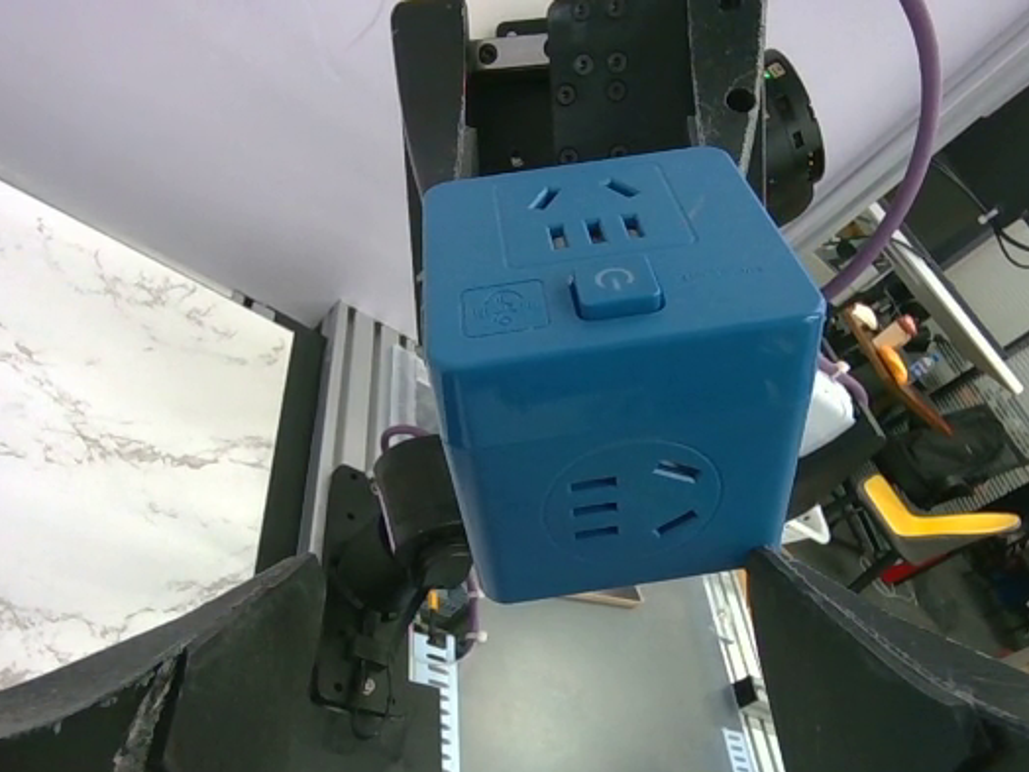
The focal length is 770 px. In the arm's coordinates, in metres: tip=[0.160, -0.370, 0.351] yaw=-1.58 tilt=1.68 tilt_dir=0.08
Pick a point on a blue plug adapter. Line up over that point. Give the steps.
Blue plug adapter: at (623, 315)
Spot straight below the gripper: (533, 570)
Gap right in the image ≈ -0.025 m, after correcting for the viewing angle (in raw pixels, the point is right of the landing spot)
Gap up in the image ≈ -0.002 m
Image right, in the arm's axes = (cos(yaw), sin(yaw)) = (cos(-1.58), sin(-1.58)) = (-0.009, -1.000)
Image up, in the arm's axes = (-sin(yaw), cos(yaw)) = (1.000, -0.009)
Move = gap right × image right + gap up × image up = -0.025 × (-0.009, -1.000) + (-0.002) × (1.000, -0.009) = (-0.002, 0.025) m
Goal = tip + move = (0.160, -0.370) + (-0.002, 0.025) = (0.158, -0.345) m
Length of the move = √((-0.002)² + 0.025²) = 0.025 m
Lined up before the move (within 0.02 m)? 0.025 ≥ 0.02, so no
